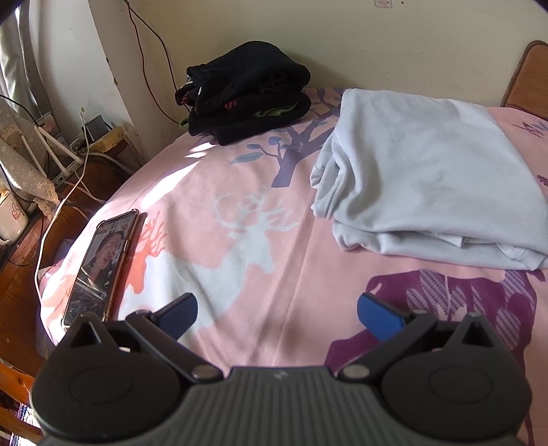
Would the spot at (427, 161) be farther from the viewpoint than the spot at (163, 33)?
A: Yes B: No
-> B
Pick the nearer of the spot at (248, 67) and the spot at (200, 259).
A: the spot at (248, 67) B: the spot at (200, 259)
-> B
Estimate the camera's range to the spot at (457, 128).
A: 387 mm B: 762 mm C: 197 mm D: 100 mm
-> C
